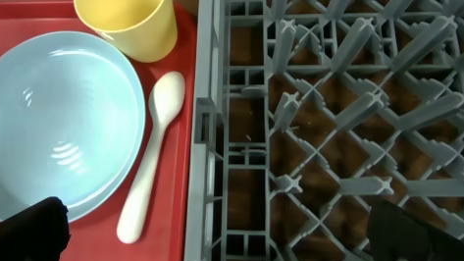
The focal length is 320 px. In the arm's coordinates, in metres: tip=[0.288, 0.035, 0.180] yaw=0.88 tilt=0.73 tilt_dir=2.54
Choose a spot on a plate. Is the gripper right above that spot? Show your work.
Plate: pixel (51, 122)
Spot straight below the gripper: (234, 201)
Offset right in the picture ≈ -0.178 m
Offset up in the picture ≈ 0.073 m
Picture right, in the arm's axes = (cos(yaw), sin(yaw)) = (cos(0.88), sin(0.88)) = (0.637, 0.771)
Picture up, in the arm's axes = (-sin(yaw), cos(yaw)) = (-0.771, 0.637)
Move = offset right × picture right + offset up × picture up = -0.178 × (0.637, 0.771) + 0.073 × (-0.771, 0.637) = (-0.170, -0.091) m
New position = tip + move = (0.288, 0.035) + (-0.170, -0.091) = (0.118, -0.056) m
Length of the move = √((-0.170)² + (-0.091)²) = 0.193 m
Lined up (within 0.02 m)? 0.193 ≥ 0.02, so no
